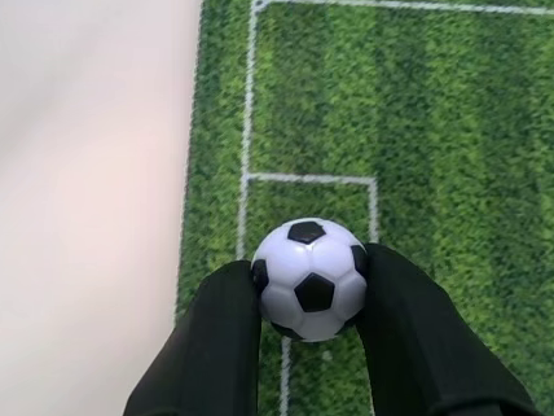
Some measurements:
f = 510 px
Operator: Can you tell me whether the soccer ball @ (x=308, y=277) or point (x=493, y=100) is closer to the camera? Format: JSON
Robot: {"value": "soccer ball @ (x=308, y=277)"}
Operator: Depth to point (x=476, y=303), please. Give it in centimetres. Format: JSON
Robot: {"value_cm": 10.6}
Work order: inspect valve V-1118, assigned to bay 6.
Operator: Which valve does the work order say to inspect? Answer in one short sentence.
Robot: The work order says to inspect valve V-1118.
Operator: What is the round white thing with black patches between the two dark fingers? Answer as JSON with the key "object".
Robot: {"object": "soccer ball"}
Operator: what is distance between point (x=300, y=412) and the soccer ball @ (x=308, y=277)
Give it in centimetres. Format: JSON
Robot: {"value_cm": 3.2}
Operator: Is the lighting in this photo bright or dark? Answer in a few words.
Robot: Fairly bright
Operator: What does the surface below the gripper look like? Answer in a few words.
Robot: Green grass pattern with white lines
